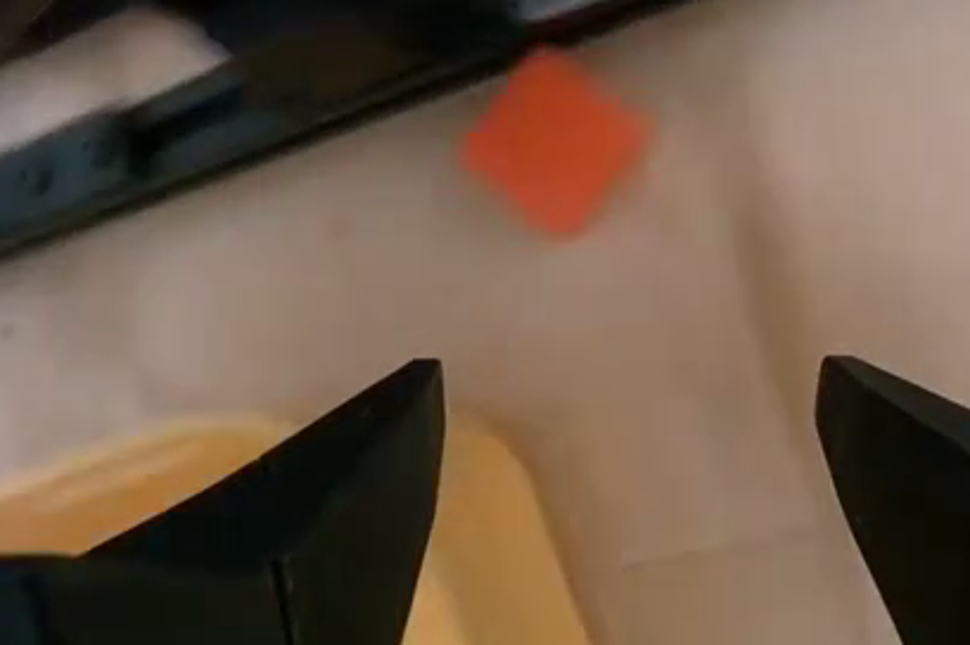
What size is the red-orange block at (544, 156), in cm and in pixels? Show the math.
Physical span ~ 3.5 cm
Edge pixels: (508, 203), (603, 82)
Span in pixels = sqrt((603 - 508)**2 + (203 - 82)**2) = 154 px
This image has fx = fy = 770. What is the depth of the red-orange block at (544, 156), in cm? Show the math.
Distance from the camera = focal length * physical span / span in pixels = 770 * 3.5 / 154 = 17.5 cm
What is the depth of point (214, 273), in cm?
20.6
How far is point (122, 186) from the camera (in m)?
0.190
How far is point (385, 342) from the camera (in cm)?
19.4
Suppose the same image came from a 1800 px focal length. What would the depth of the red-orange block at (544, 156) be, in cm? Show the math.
Distance from the camera = focal length * physical span / span in pixels = 1800 * 3.5 / 154 = 40.9 cm
